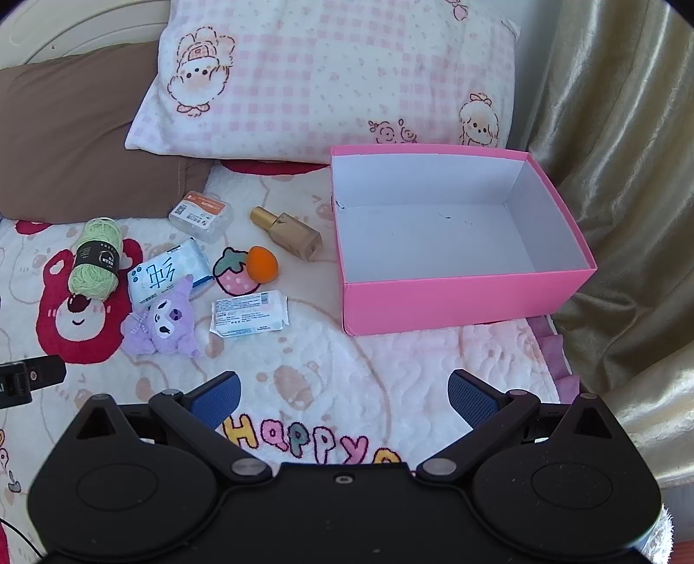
Tell me which of the spot at <122, 241> and the spot at <596, 343> is more distant from the lens. Answer in a sentence. -> The spot at <596, 343>, it's more distant.
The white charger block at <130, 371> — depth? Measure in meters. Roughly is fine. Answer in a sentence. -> No white charger block in view, so I can't say.
